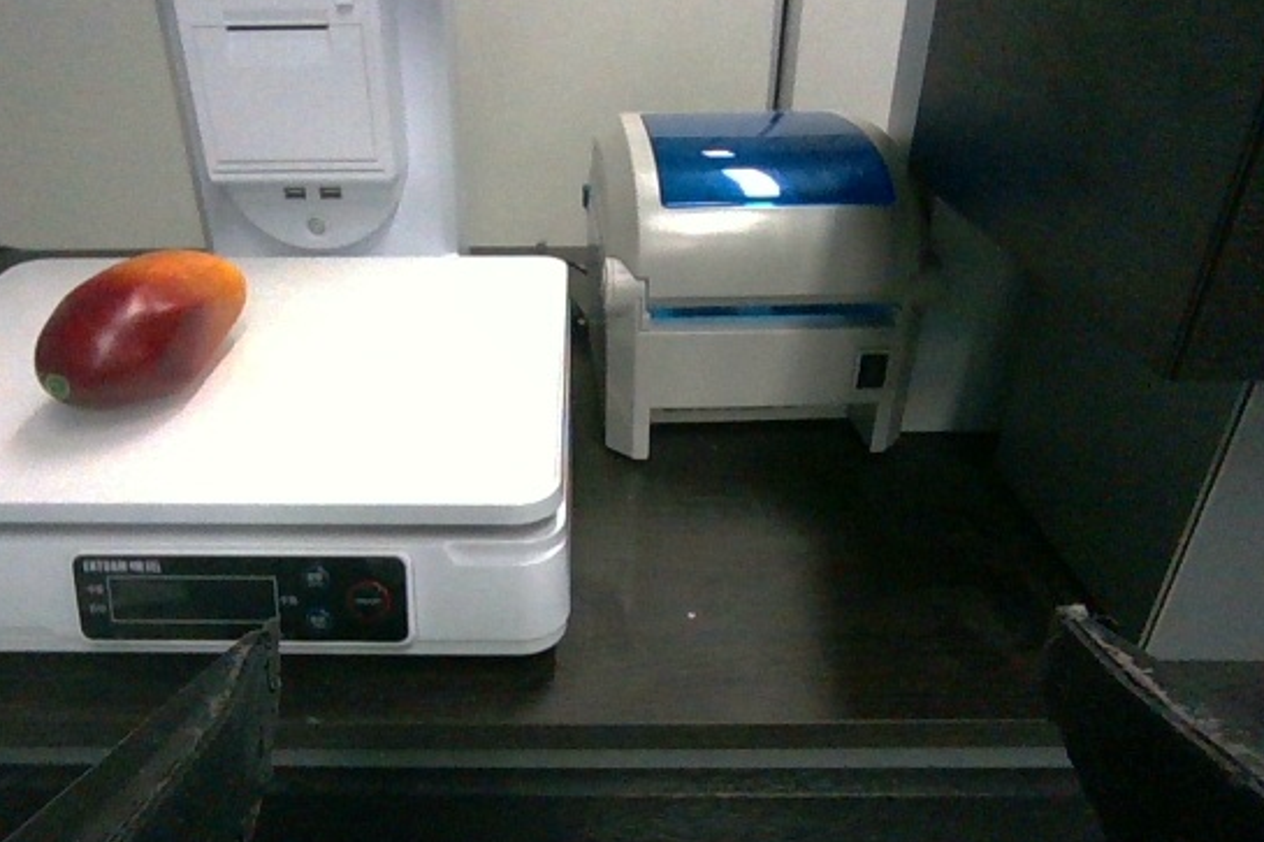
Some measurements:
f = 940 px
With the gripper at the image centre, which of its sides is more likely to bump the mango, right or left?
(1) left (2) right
1
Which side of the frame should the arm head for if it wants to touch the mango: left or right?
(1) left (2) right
1
